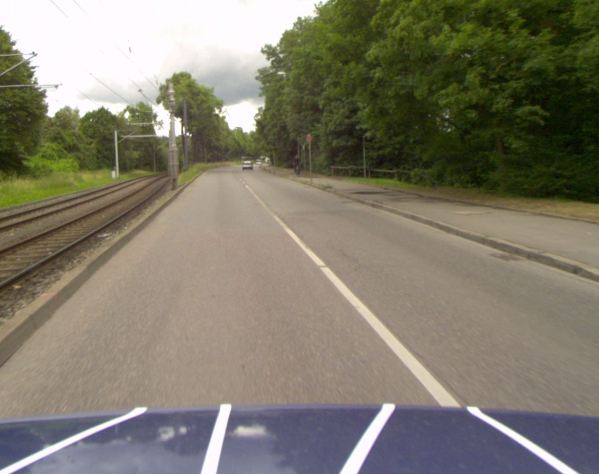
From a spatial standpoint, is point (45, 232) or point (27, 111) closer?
point (45, 232)

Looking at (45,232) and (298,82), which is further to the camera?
(298,82)

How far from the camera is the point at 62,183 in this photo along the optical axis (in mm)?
36856

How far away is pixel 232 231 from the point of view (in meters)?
12.3

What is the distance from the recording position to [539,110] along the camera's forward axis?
13.8 metres

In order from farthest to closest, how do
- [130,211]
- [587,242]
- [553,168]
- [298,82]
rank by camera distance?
[298,82]
[130,211]
[553,168]
[587,242]

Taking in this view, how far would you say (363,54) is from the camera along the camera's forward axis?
17.3 metres

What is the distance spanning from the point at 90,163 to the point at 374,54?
62.7m

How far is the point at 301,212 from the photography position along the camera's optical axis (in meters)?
16.8

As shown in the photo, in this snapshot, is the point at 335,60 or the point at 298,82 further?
the point at 298,82

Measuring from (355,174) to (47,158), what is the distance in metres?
38.7

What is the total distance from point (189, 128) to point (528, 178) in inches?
2510

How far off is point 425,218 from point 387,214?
1639 mm

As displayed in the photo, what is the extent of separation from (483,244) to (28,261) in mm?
9403

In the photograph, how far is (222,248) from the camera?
386 inches

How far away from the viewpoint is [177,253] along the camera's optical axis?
8.72 meters

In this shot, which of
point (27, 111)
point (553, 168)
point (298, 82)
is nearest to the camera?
point (553, 168)

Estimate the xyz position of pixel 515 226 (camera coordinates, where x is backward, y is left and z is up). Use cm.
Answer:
(-1169, -470, 32)

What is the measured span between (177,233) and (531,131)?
35.5ft

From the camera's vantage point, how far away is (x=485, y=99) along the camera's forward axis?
42.1 ft

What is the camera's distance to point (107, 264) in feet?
24.3

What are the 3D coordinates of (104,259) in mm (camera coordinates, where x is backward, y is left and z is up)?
(-7461, 3127, -371)

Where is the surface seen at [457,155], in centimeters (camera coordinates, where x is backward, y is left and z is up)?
(-2348, -718, 389)
